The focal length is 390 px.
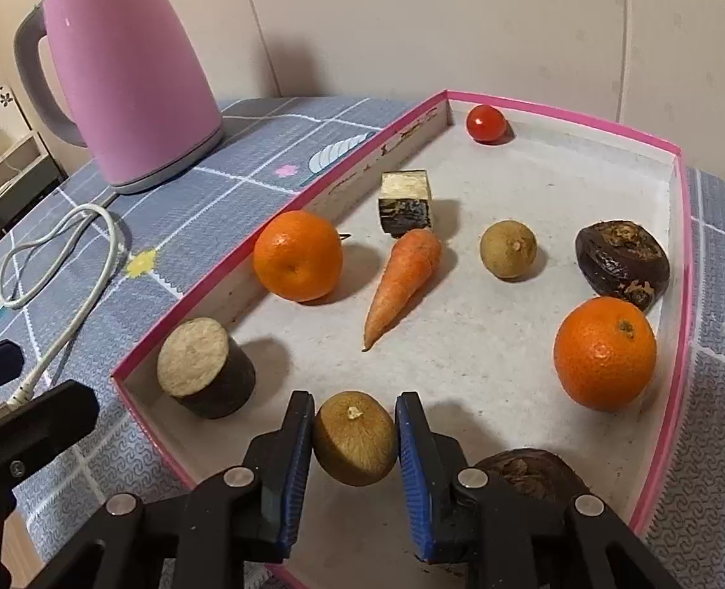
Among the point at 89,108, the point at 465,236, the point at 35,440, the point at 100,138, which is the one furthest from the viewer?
the point at 100,138

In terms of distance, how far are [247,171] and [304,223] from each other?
0.542ft

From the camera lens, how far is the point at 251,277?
18.7 cm

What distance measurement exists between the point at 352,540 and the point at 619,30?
343mm

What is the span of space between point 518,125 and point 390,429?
0.795 feet

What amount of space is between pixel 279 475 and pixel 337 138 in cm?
28.6

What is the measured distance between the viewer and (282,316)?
0.18m

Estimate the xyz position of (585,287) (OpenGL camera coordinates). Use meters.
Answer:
(0.103, 0.003, -0.160)

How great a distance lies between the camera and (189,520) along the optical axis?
0.198 ft

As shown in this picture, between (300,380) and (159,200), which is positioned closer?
(300,380)

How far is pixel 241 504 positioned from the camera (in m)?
0.07

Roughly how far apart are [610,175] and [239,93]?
0.47 metres

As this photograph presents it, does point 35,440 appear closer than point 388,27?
Yes

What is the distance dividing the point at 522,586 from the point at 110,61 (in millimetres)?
393

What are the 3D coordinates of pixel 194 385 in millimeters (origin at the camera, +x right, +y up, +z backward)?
(-62, -34, -133)

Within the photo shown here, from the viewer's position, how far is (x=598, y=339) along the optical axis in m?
0.11

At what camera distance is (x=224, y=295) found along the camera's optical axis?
17.7 centimetres

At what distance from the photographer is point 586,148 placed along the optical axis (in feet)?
0.74

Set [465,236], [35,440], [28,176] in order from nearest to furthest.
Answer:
[35,440] → [465,236] → [28,176]

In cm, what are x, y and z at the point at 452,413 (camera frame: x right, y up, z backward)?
(3.3, -4.3, -13.5)

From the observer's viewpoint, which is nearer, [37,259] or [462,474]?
[462,474]

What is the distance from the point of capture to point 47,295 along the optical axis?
25.2 cm

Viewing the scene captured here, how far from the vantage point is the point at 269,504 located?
7.1 cm
